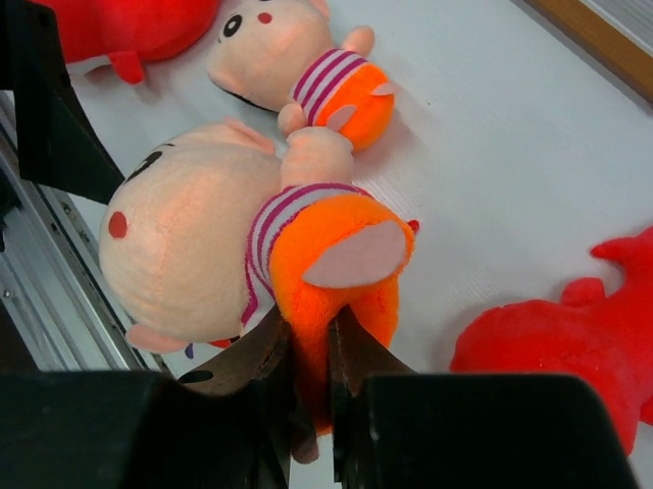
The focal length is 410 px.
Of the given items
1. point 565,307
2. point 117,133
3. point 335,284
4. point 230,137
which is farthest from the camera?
point 117,133

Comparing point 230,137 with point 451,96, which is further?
point 451,96

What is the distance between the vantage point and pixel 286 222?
0.427ft

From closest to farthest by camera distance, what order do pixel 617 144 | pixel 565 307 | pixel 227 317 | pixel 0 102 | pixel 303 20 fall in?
pixel 227 317 < pixel 565 307 < pixel 303 20 < pixel 617 144 < pixel 0 102

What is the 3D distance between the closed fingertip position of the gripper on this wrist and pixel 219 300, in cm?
4.1

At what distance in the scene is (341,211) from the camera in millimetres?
122

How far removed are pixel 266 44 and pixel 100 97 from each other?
0.835 feet

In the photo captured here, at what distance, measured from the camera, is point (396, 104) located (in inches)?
15.21

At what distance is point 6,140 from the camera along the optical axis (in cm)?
47.7

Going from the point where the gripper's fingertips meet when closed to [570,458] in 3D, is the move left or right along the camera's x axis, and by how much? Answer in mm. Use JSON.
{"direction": "right", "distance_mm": 23}

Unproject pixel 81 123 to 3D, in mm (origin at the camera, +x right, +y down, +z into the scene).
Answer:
(-141, -71, 227)

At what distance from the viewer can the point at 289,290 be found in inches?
4.51

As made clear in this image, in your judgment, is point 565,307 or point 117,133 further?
point 117,133

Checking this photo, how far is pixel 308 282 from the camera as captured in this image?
4.34 inches

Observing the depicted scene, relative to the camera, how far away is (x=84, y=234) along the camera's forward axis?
0.442 meters

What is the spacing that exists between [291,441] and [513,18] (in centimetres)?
41.8

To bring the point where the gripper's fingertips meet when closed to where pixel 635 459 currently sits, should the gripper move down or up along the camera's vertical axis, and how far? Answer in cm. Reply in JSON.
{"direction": "down", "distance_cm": 14.7}

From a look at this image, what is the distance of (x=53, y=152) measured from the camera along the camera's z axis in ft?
0.770

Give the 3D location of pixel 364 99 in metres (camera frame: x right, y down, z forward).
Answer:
(0.029, -0.118, 0.322)

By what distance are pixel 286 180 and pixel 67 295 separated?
39.5cm

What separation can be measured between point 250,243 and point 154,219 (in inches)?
1.57

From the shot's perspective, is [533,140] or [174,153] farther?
[533,140]

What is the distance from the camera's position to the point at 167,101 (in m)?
0.439

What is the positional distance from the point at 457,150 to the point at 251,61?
0.197m

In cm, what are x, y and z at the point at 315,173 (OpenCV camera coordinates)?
(-0.5, -2.7, 15.1)

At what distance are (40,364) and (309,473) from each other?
31.2 centimetres

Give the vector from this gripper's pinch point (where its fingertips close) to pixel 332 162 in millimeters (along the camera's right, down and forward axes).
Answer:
(7, -51, 4)
